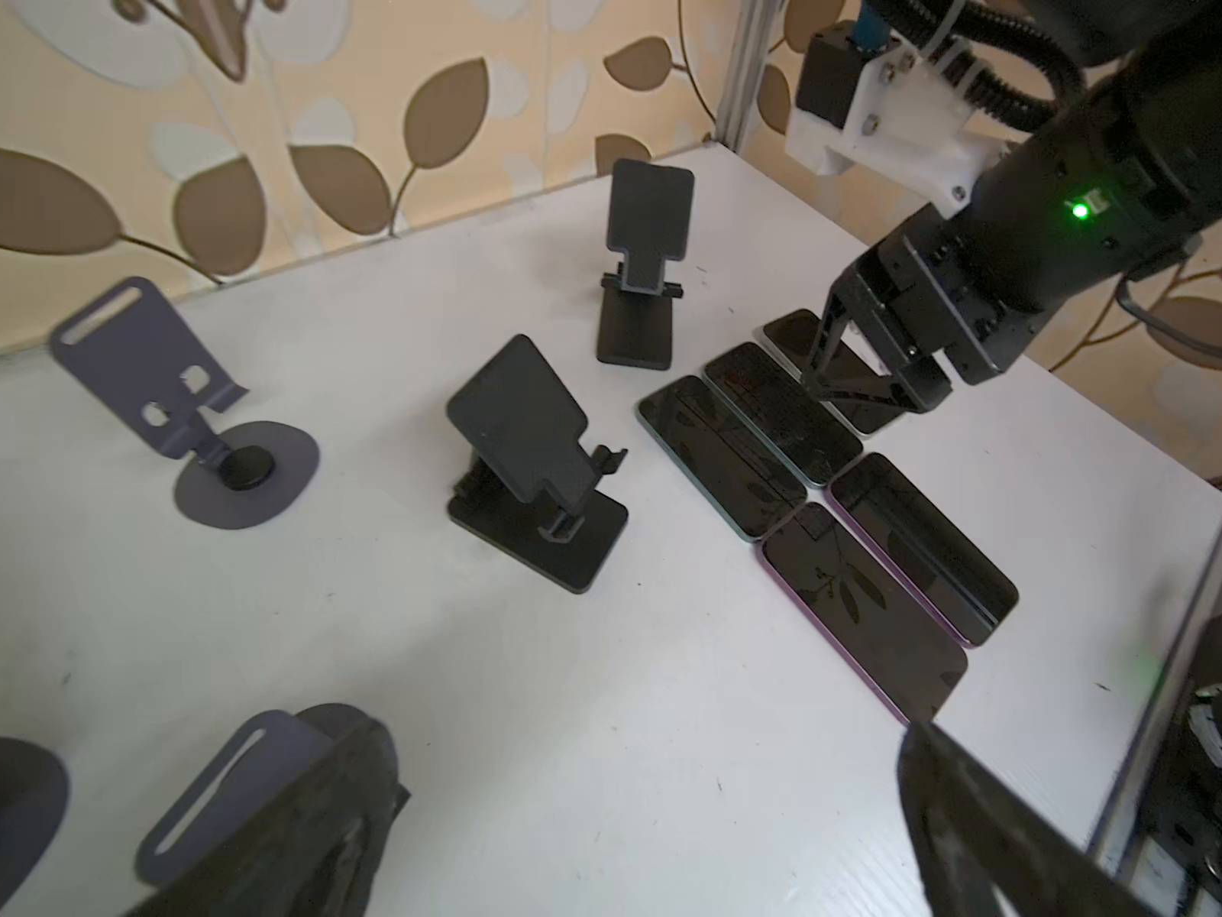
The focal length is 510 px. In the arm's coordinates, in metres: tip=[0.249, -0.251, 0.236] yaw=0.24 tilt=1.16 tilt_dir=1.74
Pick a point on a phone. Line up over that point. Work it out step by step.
Phone: at (887, 635)
Spot straight below the gripper: (582, 854)
Gap right in the image ≈ 0.201 m
Gap up in the image ≈ 0.113 m
Image right, in the arm's axes = (cos(yaw), sin(yaw)) = (cos(0.24), sin(0.24)) = (0.971, 0.238)
Image up, in the arm's axes = (-sin(yaw), cos(yaw)) = (-0.238, 0.971)
Move = gap right × image right + gap up × image up = 0.201 × (0.971, 0.238) + 0.113 × (-0.238, 0.971) = (0.168, 0.158) m
Target = tip + move = (0.249, -0.251) + (0.168, 0.158) = (0.417, -0.093) m
Length of the move = √(0.168² + 0.158²) = 0.231 m
Lined up before moving (within 0.02 m)? 0.231 ≥ 0.02, so no
